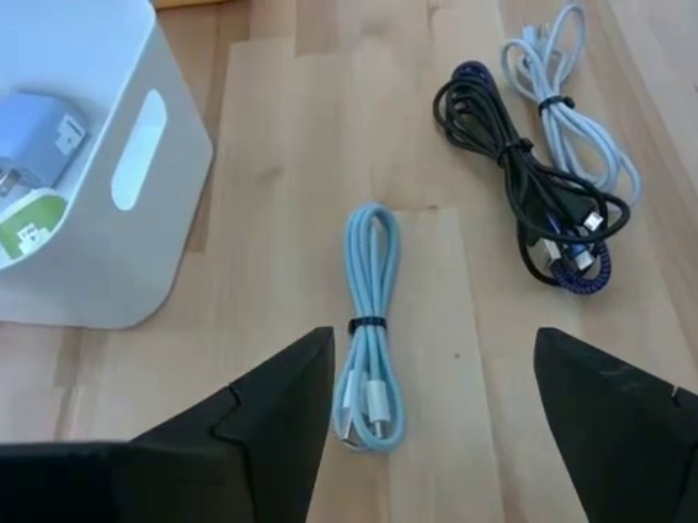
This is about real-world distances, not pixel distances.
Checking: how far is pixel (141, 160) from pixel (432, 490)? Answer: 192 mm
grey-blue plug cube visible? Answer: yes
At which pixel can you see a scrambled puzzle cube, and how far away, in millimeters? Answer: not visible
